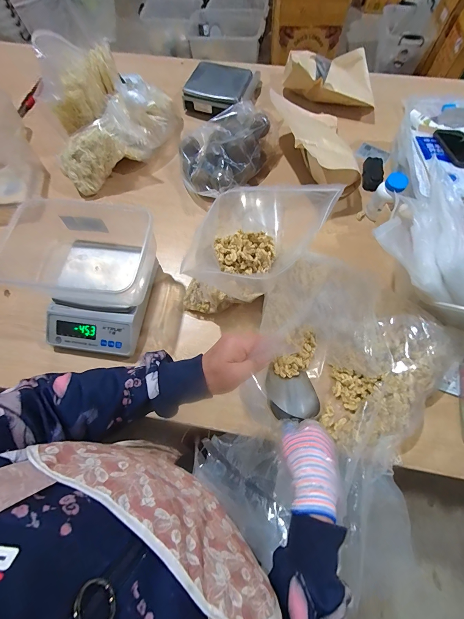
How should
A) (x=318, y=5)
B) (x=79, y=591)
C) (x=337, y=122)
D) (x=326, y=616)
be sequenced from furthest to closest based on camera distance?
(x=318, y=5), (x=337, y=122), (x=326, y=616), (x=79, y=591)

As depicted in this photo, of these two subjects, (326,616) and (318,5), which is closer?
(326,616)

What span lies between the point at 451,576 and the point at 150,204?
168.8 centimetres

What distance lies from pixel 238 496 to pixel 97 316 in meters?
0.430

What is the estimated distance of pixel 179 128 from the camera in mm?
873

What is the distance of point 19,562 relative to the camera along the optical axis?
0.150 m

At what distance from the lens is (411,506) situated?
3.583 feet

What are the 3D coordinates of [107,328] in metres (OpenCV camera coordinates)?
(-0.263, 0.040, 0.574)

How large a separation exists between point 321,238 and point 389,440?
1.564 ft

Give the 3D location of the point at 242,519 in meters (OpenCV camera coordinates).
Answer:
(0.015, 0.311, 0.403)

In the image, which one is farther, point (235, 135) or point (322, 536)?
point (235, 135)

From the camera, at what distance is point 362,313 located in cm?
56.6

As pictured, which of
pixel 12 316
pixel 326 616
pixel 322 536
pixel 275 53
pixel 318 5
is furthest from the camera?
pixel 275 53

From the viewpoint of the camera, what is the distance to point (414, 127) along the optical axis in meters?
0.695

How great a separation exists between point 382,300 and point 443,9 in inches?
95.59

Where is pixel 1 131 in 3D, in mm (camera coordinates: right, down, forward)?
(-612, -472, 722)

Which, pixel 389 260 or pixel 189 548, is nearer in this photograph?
pixel 189 548

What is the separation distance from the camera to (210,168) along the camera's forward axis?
27.33 inches

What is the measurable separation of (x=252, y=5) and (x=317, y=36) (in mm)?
583

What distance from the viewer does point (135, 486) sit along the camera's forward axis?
0.233m

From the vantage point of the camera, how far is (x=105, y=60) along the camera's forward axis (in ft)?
2.529

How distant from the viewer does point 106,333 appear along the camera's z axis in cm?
57.5

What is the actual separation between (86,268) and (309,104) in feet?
2.801
